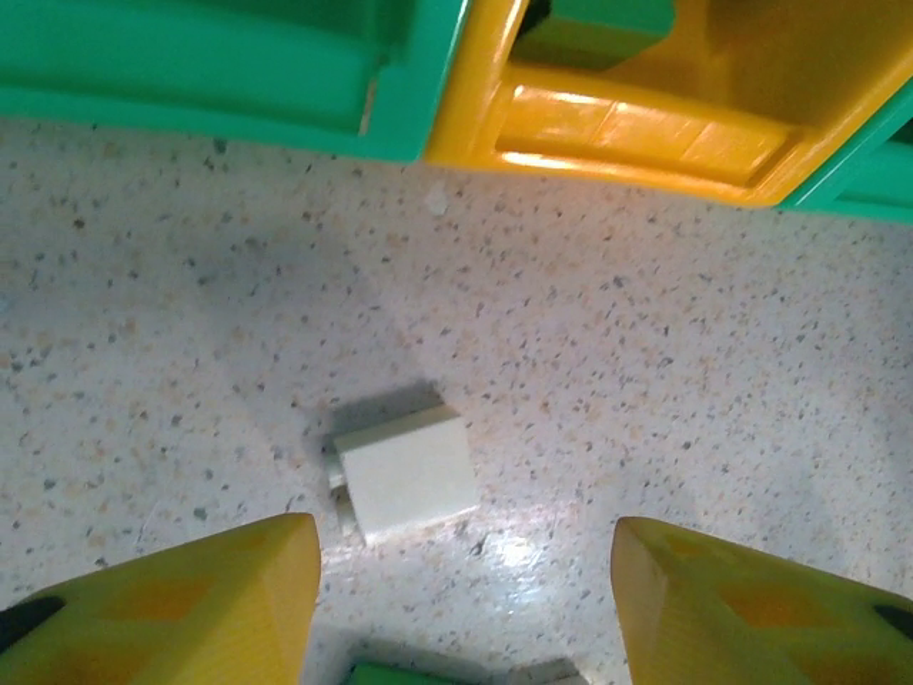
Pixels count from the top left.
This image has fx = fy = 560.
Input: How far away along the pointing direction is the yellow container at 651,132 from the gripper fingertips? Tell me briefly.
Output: Roughly 9.2 cm ahead of the tips.
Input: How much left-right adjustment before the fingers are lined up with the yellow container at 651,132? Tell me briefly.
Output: From here, 5.0 cm right.
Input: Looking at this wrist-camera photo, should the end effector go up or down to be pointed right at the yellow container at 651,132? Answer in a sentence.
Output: It has to go up to point at the yellow container at 651,132.
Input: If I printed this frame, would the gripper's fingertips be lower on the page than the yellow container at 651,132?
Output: Yes.
